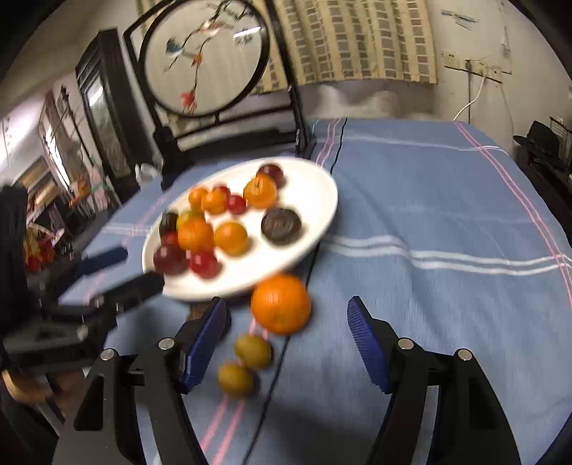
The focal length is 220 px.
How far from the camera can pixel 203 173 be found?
1.482ft

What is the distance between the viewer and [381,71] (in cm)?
58.2

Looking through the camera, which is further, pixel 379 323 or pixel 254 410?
pixel 254 410

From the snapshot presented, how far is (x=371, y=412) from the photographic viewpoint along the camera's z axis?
0.106 metres

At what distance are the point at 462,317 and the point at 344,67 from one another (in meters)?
0.941

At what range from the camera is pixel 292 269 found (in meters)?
0.210

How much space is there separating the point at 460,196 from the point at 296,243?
0.232 meters

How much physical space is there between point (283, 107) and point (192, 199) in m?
0.228

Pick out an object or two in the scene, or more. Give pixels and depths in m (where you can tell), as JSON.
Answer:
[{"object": "black cord", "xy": [277, 372]}, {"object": "plate", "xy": [315, 200], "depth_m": 0.258}]

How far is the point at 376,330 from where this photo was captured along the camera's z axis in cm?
8.4

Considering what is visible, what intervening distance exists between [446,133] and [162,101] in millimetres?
653

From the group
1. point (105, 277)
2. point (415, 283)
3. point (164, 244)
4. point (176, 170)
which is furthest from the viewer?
point (176, 170)

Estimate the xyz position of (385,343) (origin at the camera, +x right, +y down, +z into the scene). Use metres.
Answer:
(0.039, 0.040, 0.076)

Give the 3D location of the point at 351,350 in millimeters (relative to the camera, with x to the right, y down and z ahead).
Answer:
(47, 79, 143)

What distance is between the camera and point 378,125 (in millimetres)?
445

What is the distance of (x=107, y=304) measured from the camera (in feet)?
0.281

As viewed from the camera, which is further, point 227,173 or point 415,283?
point 227,173

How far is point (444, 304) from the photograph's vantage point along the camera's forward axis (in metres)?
0.143
